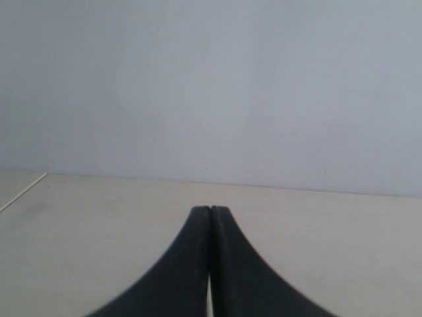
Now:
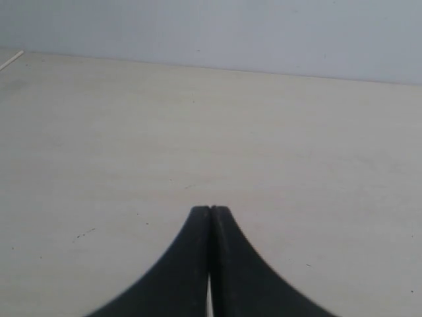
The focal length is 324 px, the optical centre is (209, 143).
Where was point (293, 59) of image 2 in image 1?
[295, 174]
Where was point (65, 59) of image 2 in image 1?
[84, 180]
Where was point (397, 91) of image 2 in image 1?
[400, 204]
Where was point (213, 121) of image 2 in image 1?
hidden
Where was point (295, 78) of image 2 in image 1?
[298, 192]
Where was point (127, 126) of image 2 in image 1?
[138, 248]
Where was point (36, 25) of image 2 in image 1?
[62, 151]
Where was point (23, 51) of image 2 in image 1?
[46, 174]
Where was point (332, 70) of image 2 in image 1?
[334, 184]
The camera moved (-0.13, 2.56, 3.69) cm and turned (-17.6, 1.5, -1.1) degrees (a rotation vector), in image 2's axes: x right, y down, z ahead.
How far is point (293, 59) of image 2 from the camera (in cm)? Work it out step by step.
Same point in image 1: (295, 174)
Lens distortion: small
With the camera's turn undone = (295, 174) rotated by (17.6, -1.5, 1.1) degrees = (288, 75)
Parallax in y = 75 − 59 = 16 px
Pixels from centre = 75 − 143 = -68 px
Depth = (focal length × move down − pixels from centre × move ahead) / parallax = (324 × 2.56 − (-68) × 3.69) / 16 = (829.44 − (-250.92)) / 16 = 1080.36 / 16 = 67.5 cm
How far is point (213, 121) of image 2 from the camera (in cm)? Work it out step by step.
Same point in image 1: hidden, so can't triangulate
Depth ≈ 50.9 cm
